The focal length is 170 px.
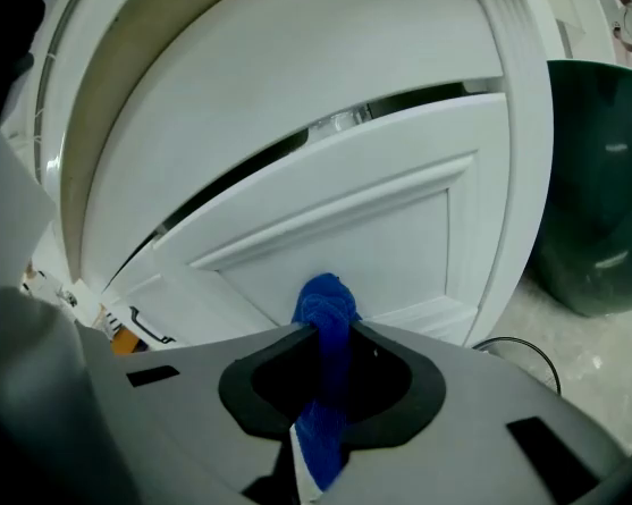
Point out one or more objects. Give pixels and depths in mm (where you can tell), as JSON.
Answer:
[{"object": "cloth", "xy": [326, 311], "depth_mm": 102}, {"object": "dark green bin", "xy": [612, 177]}, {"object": "cable", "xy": [527, 344]}, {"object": "sink cabinet", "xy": [351, 211], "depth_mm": 91}]

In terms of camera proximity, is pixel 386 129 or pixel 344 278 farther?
pixel 344 278

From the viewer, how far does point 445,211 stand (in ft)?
0.30

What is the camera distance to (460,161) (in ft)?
0.21

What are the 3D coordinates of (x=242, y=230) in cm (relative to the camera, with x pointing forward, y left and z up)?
(10.4, 4.7, 1.3)

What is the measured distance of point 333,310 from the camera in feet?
0.33

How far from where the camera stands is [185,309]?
0.18 meters

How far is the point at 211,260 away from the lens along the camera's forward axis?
0.12 m

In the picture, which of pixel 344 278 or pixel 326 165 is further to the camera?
pixel 344 278

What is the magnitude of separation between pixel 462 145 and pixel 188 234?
177 millimetres

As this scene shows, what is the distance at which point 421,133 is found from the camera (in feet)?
0.19

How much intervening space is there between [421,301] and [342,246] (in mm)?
114

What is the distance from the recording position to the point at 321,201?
0.288 ft

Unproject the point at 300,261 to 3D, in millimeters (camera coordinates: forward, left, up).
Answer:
(130, 12, -7)

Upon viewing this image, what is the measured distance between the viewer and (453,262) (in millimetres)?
115

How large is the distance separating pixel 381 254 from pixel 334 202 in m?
0.06

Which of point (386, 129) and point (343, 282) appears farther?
point (343, 282)

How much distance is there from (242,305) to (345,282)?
0.348 feet
